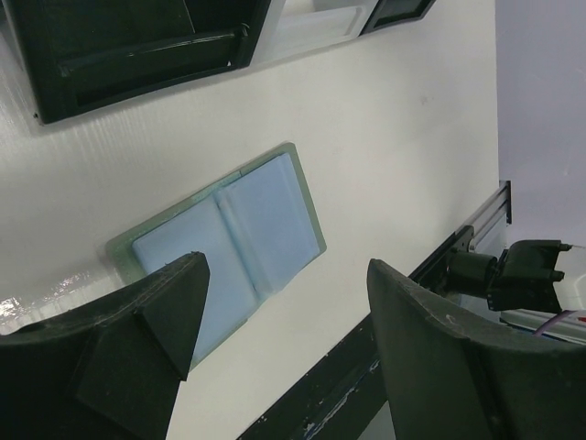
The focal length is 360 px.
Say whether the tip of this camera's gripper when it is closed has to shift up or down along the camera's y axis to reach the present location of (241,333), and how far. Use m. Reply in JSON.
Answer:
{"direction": "down", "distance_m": 0.072}

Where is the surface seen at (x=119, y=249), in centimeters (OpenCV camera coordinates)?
(-10.0, 1.8, 20.7)

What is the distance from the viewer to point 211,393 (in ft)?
0.865

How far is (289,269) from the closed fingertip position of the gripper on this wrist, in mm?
149

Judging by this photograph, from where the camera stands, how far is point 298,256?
30.1cm

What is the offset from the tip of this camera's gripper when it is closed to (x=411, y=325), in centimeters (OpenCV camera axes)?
(3.4, 1.1, -6.1)

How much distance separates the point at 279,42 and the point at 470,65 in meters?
0.428

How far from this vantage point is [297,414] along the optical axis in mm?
334

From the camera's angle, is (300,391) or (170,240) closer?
(170,240)

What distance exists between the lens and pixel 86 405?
6.7 centimetres

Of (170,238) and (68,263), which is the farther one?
(170,238)

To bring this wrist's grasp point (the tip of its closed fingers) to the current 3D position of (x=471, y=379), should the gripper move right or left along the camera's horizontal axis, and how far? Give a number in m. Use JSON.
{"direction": "right", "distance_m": 0.034}

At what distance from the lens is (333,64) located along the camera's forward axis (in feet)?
1.048

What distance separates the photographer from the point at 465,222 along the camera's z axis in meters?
0.579

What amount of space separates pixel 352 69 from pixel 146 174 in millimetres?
222

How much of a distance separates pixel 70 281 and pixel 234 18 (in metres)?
0.168

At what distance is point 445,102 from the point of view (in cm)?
48.6

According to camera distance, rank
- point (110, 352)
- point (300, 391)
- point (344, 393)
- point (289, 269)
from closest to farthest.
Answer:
1. point (110, 352)
2. point (289, 269)
3. point (300, 391)
4. point (344, 393)

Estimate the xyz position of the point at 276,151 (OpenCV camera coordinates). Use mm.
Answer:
(-13, -52, 281)

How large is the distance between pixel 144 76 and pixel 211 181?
0.280 feet

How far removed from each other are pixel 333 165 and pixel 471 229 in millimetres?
357

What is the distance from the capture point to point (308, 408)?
344 millimetres

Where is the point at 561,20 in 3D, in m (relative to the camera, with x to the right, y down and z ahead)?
(0.431, -0.314, 0.568)

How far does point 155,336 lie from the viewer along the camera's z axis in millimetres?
96

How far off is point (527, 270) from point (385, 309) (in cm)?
40.3

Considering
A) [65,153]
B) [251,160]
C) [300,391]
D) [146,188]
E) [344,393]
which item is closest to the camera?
[65,153]

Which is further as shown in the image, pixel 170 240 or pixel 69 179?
pixel 170 240
